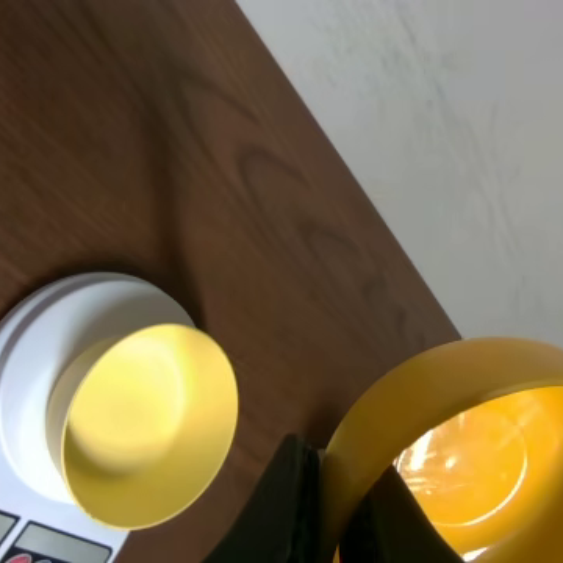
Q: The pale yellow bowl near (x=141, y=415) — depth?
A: About 33.5 cm
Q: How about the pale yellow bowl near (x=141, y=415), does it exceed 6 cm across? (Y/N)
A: Y
